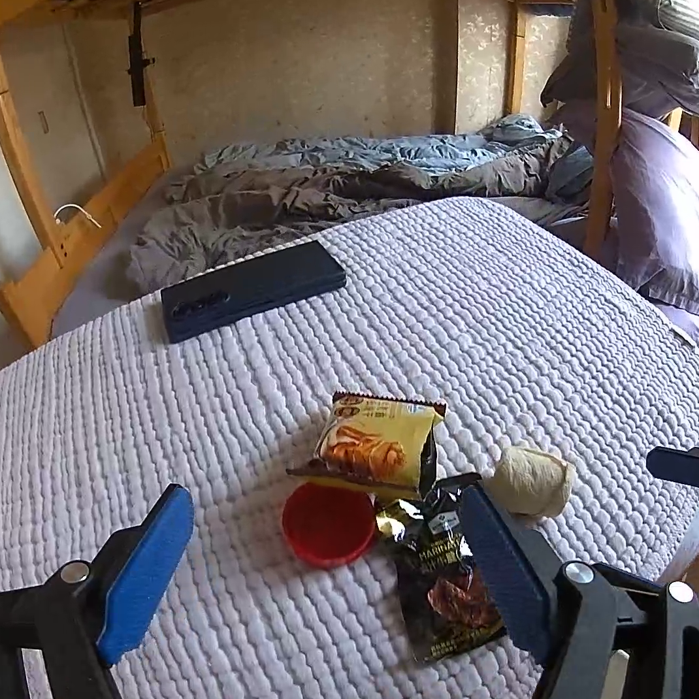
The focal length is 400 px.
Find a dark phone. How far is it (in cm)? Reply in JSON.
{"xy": [253, 287], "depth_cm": 32.3}
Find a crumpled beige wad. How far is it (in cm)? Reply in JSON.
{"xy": [528, 479], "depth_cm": 17.9}
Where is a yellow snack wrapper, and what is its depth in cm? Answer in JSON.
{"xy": [375, 447], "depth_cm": 18.3}
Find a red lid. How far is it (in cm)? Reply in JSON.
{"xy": [327, 529], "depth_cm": 19.3}
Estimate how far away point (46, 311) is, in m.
0.985
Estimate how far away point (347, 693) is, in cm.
14.8
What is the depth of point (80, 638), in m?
0.052
